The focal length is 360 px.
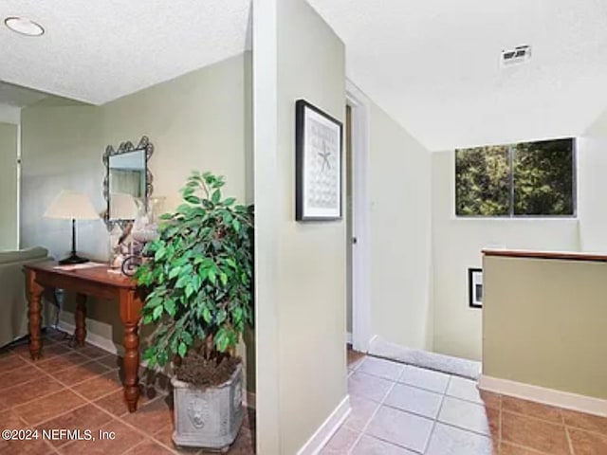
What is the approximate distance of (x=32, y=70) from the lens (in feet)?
8.02

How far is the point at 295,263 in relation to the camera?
162 centimetres

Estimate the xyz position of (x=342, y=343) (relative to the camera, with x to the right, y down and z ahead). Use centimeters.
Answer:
(23, 69, 213)

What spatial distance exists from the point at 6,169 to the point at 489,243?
6.91 m

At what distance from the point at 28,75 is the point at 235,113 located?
1.55 meters

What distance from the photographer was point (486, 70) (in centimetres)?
253

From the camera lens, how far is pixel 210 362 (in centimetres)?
190

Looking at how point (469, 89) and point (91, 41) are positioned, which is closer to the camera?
point (91, 41)

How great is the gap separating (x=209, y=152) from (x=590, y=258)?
244 centimetres

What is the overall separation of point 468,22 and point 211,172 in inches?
67.1

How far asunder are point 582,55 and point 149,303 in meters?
2.95

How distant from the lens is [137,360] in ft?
7.05

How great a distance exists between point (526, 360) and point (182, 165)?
2619 millimetres

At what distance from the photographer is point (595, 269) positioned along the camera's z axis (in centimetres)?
213

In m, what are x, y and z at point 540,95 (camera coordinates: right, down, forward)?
(1.99, -1.11, 3.04)

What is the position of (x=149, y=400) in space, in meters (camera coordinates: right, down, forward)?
(-0.97, 1.09, 2.27)

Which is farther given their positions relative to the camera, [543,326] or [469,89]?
[469,89]

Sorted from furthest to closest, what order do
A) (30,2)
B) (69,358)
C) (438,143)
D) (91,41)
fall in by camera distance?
1. (438,143)
2. (69,358)
3. (91,41)
4. (30,2)

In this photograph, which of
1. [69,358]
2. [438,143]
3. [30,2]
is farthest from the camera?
[438,143]

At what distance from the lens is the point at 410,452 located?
5.80 ft

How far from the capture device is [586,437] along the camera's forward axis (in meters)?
1.88

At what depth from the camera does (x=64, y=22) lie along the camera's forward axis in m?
1.85
